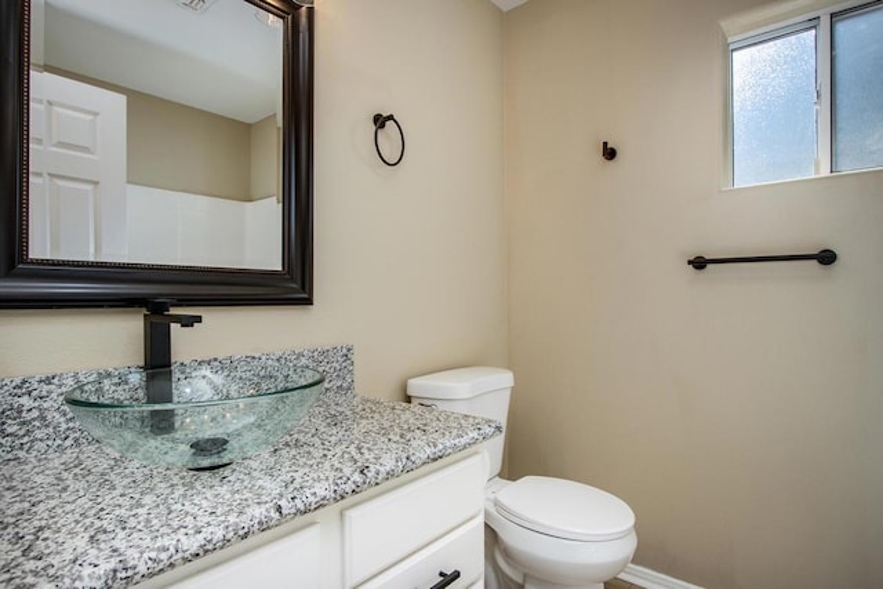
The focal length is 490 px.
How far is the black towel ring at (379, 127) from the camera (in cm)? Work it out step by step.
Opposite edges: (388, 113), (390, 167)
Real size ≈ 17.8 cm
Size in the image = √((390 − 388)² + (167 − 113)²) = 54 px
Depth = focal length × real size ÷ size in the image = 490 × 17.8 ÷ 54 = 161.5 cm
